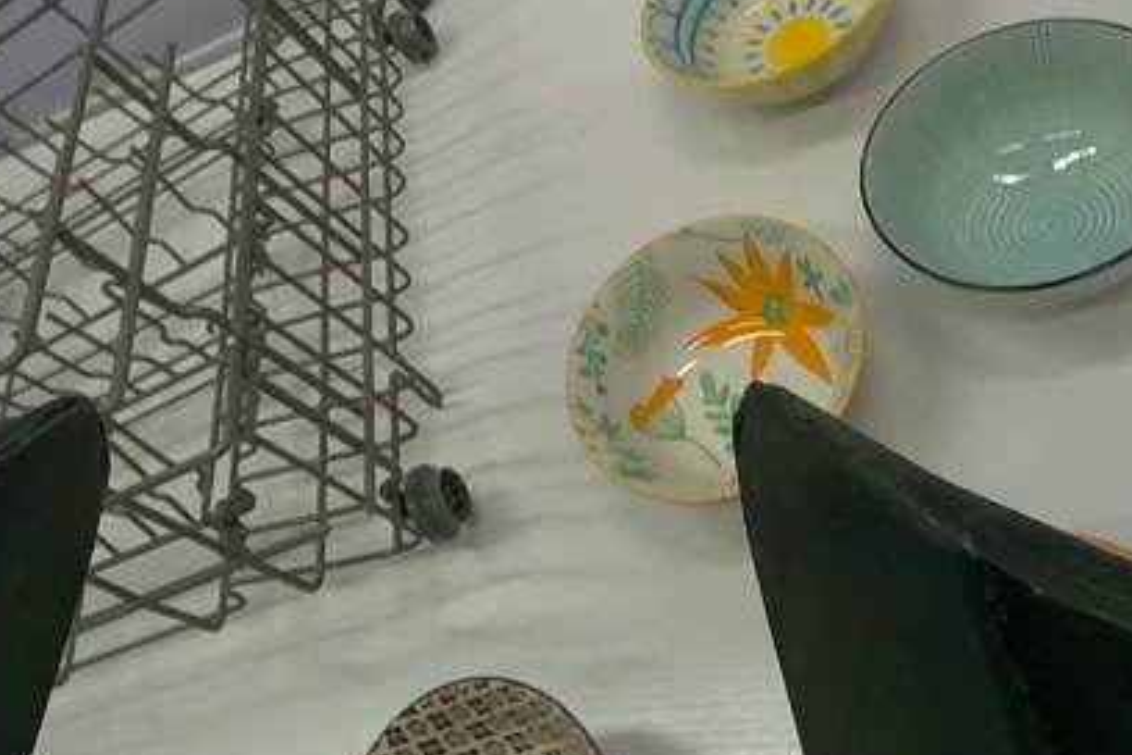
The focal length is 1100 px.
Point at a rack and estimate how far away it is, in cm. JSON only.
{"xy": [170, 248], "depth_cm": 71.2}
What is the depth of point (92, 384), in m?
0.69
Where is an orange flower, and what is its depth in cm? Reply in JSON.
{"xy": [769, 317], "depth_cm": 45.5}
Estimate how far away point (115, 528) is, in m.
0.62
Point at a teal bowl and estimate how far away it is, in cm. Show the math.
Pixel: (1041, 154)
Opposite edges: (1029, 290), (1043, 21)
Size in the image = √((1043 - 1029)² + (290 - 21)²) = 269 px
Physical size ≈ 9.9 cm
Depth = focal length · physical size / size in the image = 1100 · 9.9 / 269 = 40.5 cm
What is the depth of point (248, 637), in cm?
55.2
